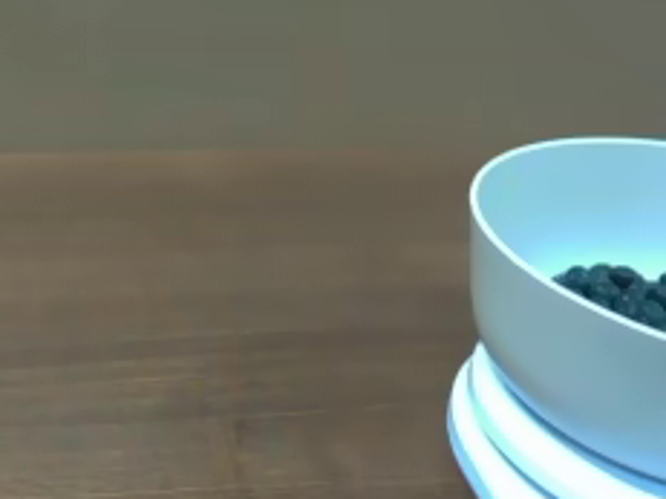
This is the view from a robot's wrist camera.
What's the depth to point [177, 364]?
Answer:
413 millimeters
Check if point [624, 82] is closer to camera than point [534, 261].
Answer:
nope
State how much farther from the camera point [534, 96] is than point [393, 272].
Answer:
168 millimeters
